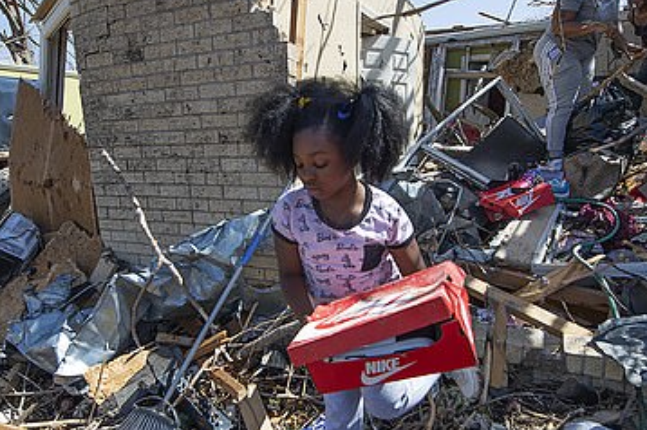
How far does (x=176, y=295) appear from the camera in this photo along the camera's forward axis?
3647 millimetres

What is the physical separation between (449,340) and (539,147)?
13.6 feet

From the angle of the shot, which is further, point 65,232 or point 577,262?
point 65,232

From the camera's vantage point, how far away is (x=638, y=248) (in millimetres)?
3654

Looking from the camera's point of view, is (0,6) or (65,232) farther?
(0,6)

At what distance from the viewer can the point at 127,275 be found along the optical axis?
3.63 m

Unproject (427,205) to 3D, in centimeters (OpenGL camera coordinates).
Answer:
(85, 6, -417)

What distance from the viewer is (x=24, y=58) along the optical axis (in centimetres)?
1659

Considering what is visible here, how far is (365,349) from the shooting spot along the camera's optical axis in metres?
1.63

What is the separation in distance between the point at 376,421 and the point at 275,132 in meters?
1.70

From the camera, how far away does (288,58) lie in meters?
3.74

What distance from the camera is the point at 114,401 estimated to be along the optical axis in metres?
3.06

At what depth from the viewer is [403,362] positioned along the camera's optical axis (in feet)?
5.39

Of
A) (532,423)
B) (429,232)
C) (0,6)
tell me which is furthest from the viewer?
(0,6)

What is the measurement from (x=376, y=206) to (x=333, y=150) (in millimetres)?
342

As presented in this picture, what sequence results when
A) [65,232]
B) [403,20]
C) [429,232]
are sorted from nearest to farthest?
[429,232], [65,232], [403,20]

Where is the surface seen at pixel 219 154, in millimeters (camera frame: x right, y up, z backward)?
(-833, 464, -4044)

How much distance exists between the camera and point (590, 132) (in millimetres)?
5589

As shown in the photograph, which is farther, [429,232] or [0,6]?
[0,6]

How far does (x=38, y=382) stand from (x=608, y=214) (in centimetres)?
454

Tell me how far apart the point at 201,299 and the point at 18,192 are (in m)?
3.05

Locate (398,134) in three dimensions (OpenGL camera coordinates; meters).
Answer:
(0.34, 0.36, -2.36)

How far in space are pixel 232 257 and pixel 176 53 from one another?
171cm
